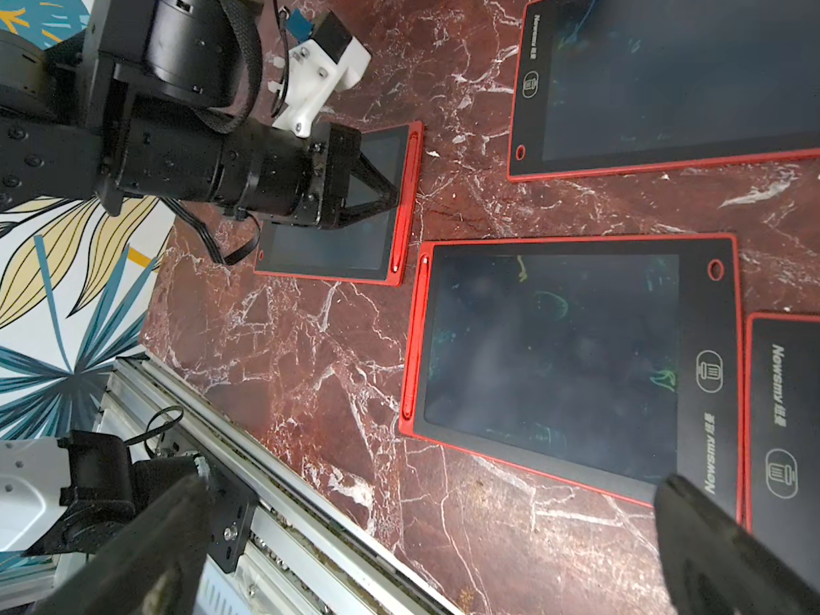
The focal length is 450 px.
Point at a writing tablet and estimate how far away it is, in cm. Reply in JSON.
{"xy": [747, 50], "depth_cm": 26.7}
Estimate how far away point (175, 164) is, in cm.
25.4
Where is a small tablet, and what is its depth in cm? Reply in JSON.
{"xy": [574, 341], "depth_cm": 28.9}
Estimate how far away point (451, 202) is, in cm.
37.8
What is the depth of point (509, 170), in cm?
34.6
